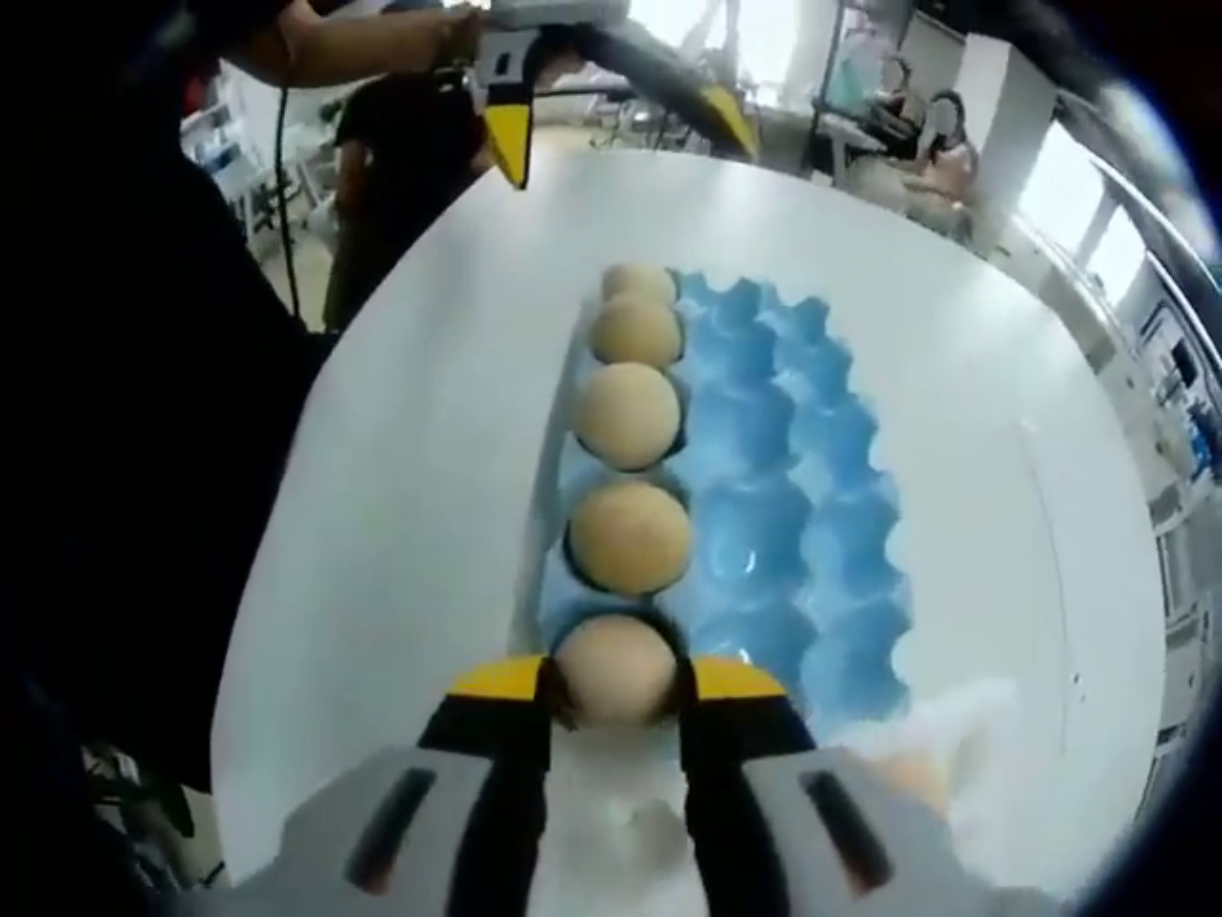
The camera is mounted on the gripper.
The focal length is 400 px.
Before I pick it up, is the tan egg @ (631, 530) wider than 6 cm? No.
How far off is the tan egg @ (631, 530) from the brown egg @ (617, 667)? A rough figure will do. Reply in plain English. The distance from the brown egg @ (617, 667) to the tan egg @ (631, 530) is 4 cm.
